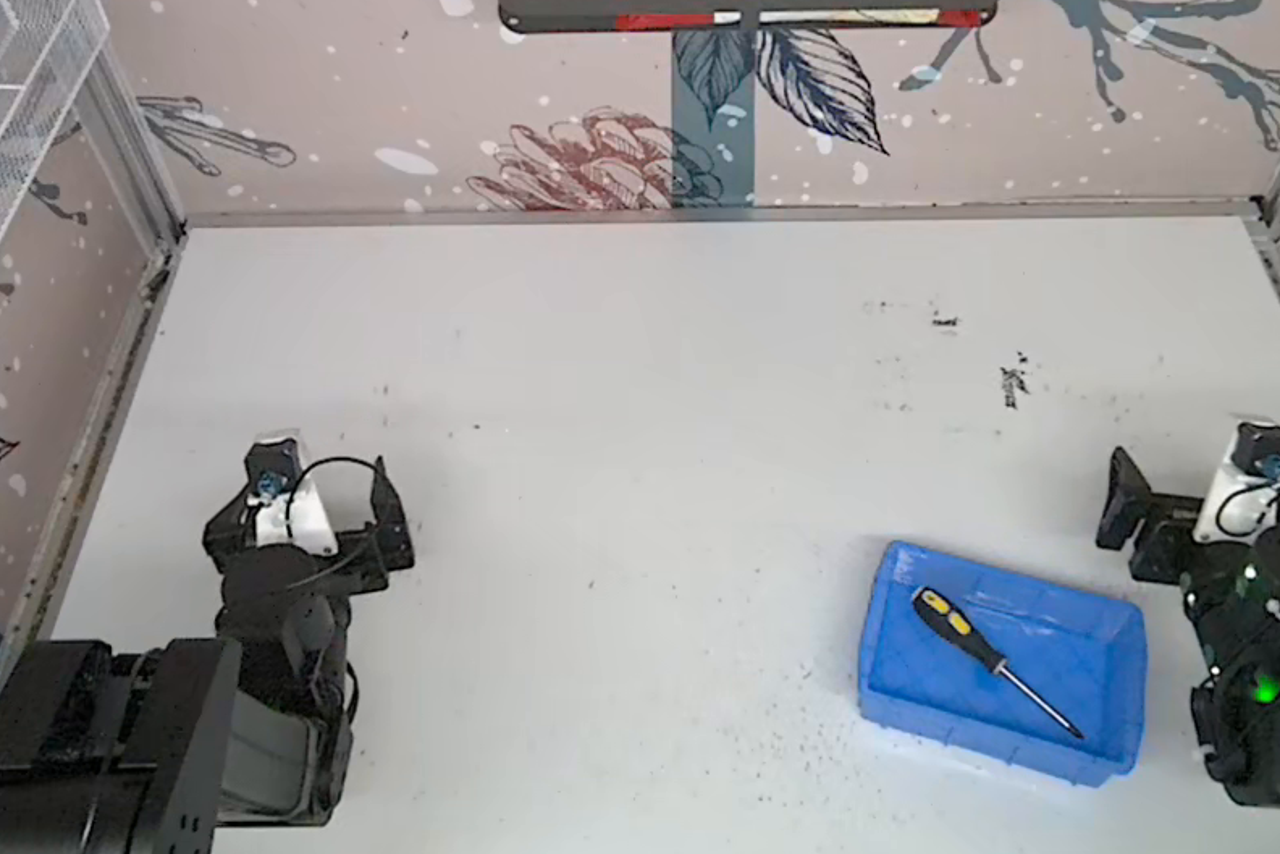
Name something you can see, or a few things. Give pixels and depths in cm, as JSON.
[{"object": "black yellow screwdriver", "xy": [949, 617], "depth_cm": 91.9}, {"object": "blue plastic bin", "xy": [1086, 654], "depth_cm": 92.0}]
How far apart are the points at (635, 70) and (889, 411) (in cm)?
40.9
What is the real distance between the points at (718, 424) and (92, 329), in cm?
63.8
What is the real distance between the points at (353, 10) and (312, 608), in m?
0.60
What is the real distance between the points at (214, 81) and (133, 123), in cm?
9.9
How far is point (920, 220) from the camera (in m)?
1.25
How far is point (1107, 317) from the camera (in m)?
1.16
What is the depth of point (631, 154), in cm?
122.5
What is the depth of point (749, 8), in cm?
91.6
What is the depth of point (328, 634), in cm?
74.4
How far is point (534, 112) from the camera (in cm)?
118.4
